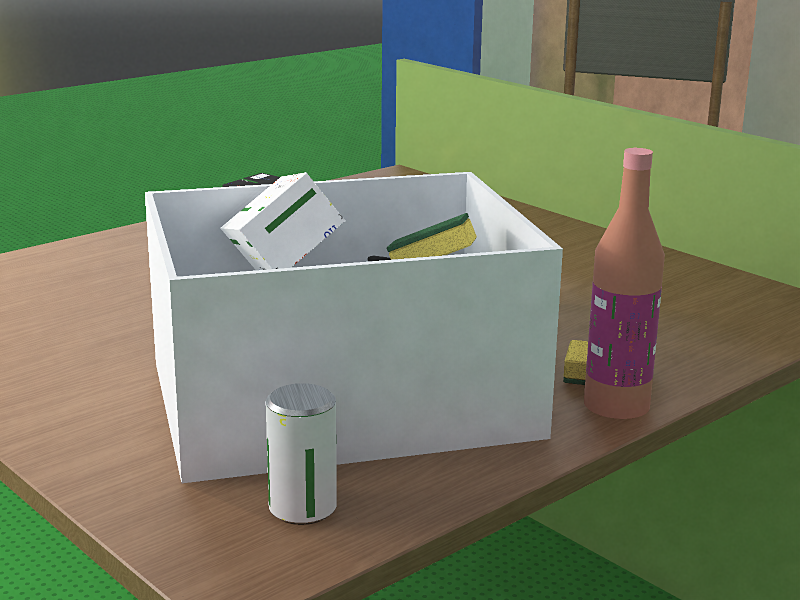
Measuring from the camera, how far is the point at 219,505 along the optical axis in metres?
1.210

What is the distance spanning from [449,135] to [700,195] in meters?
0.552

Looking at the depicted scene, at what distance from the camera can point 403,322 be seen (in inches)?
49.21

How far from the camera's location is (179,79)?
20.163 ft

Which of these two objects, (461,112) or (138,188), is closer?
(461,112)

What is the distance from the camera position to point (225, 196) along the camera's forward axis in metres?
1.457

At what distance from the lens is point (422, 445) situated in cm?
130.8

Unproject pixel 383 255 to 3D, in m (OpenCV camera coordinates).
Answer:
(-0.021, -0.056, 1.538)

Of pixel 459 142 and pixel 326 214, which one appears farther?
pixel 459 142

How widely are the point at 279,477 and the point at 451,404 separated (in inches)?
8.83

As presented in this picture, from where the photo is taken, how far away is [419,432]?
1.302 metres

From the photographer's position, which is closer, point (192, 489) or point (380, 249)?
point (192, 489)

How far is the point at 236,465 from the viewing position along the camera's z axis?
4.127 ft

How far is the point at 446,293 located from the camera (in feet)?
4.104

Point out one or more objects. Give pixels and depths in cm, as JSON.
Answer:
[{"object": "sponge", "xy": [435, 239], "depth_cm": 136.7}, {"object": "box", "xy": [283, 223], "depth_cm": 131.0}]

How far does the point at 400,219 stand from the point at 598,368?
0.317 metres

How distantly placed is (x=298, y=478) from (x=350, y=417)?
13.3cm

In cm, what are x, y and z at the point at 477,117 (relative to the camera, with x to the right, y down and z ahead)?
(13.9, -32.6, 220.5)
